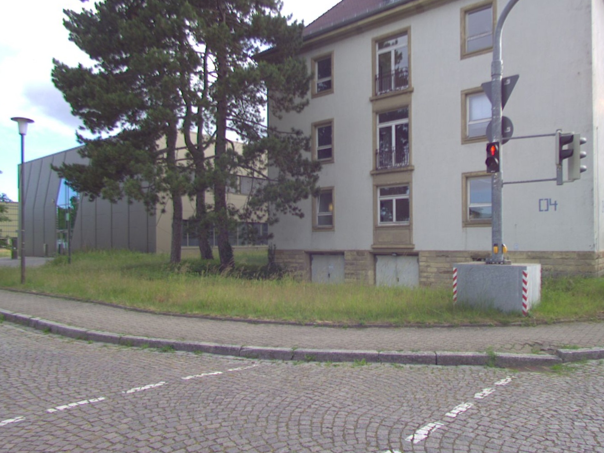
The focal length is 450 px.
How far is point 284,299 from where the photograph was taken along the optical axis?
9.21 meters

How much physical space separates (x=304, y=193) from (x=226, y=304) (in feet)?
30.9

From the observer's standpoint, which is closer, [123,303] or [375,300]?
[375,300]

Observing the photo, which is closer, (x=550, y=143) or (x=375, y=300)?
(x=375, y=300)

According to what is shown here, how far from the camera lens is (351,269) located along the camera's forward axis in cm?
2249

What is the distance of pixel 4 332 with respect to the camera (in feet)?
29.3

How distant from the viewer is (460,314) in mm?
8221

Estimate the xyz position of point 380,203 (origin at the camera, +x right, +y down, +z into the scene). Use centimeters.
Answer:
(384, -110, 2173)

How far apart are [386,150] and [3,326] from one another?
18.2 metres

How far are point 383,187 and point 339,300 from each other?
12095 mm

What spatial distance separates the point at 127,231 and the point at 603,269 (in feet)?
107

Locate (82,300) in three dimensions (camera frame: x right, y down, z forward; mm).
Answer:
(-5446, 1795, 11757)

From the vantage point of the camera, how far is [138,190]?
17366 millimetres

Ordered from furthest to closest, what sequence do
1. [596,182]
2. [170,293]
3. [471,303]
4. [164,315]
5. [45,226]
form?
[45,226] → [596,182] → [170,293] → [164,315] → [471,303]

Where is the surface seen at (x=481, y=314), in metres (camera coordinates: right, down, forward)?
(3.33, 1.59, 8.13)

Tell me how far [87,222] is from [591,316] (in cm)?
4160

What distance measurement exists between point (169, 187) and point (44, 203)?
122ft

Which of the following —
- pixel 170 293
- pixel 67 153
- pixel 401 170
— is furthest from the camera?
pixel 67 153

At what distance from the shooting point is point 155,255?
106ft

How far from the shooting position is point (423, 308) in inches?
338

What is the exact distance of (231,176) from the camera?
1819cm

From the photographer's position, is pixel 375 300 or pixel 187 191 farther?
pixel 187 191

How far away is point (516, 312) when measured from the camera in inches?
316
